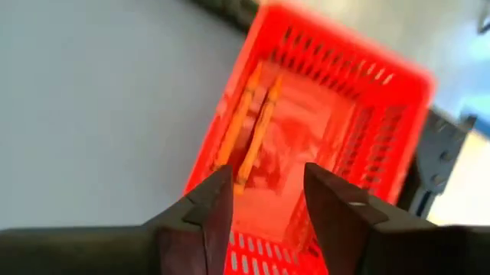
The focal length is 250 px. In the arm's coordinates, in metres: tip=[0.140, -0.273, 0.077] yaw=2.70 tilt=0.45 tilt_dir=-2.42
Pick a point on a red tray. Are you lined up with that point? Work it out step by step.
Red tray: pixel (347, 119)
Spot straight below the gripper: (240, 168)
Gap right in the picture: about 0.085 m
Gap up in the picture: about 0.037 m
Picture right, in the arm's axes = (cos(yaw), sin(yaw)) = (cos(2.70), sin(2.70)) = (-0.904, 0.427)
Picture up, in the arm's axes = (-sin(yaw), cos(yaw)) = (-0.427, -0.904)
Move = gap right * picture right + gap up * picture up = 0.085 * (-0.904, 0.427) + 0.037 * (-0.427, -0.904) = (-0.093, 0.003) m
Goal = tip + move = (0.140, -0.273) + (-0.093, 0.003) = (0.047, -0.270) m
Distance to move = sqrt((-0.093)^2 + 0.003^2) = 0.093 m
Lined up (within 0.02 m)? 0.093 >= 0.02, so no
